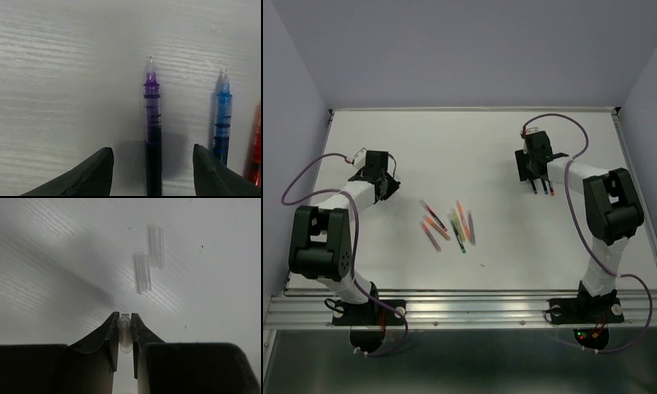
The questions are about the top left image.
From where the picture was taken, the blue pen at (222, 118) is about 0.150 m away.
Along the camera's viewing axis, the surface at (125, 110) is 0.153 m out.
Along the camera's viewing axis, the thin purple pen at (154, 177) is 0.154 m out.
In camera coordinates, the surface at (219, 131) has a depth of 0.152 m.
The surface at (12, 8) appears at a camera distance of 0.144 m.
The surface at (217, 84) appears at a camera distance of 0.153 m.
